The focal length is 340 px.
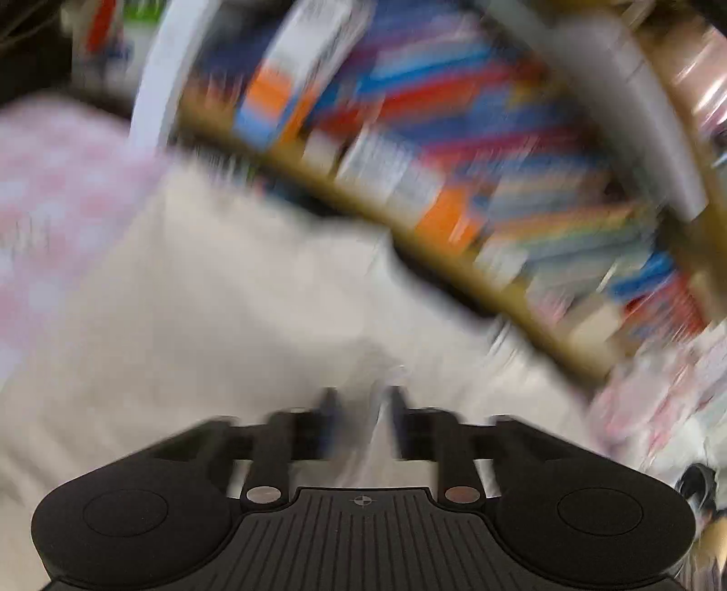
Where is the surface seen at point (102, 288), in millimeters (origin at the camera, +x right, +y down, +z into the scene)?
(-166, -15, 168)

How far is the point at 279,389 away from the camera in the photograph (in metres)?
0.185

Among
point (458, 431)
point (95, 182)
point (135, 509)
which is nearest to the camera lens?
point (135, 509)

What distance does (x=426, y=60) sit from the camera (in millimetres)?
260

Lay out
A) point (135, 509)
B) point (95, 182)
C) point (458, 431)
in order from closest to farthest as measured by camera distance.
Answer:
point (135, 509), point (458, 431), point (95, 182)

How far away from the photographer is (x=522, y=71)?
24.5 centimetres

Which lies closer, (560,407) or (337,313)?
(337,313)

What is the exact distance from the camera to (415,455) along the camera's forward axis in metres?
0.099

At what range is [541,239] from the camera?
0.375 m

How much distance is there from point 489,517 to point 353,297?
212mm

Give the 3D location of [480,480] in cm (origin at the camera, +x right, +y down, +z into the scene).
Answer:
(2.6, 3.7, 6.5)

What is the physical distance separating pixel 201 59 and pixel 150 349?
307 mm

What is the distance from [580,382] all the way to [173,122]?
1.827 feet

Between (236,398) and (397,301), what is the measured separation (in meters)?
0.160

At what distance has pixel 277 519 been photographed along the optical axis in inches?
2.07

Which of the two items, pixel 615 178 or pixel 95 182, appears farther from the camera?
pixel 615 178

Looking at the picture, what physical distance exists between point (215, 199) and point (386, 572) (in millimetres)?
311

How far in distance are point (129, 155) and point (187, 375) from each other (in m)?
0.243

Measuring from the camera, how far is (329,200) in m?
0.307

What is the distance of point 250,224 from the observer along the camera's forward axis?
27.8 centimetres

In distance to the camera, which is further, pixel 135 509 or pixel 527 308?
pixel 527 308

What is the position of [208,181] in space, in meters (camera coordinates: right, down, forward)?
(-0.147, -0.124, 0.279)

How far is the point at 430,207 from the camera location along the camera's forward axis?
31.1 centimetres
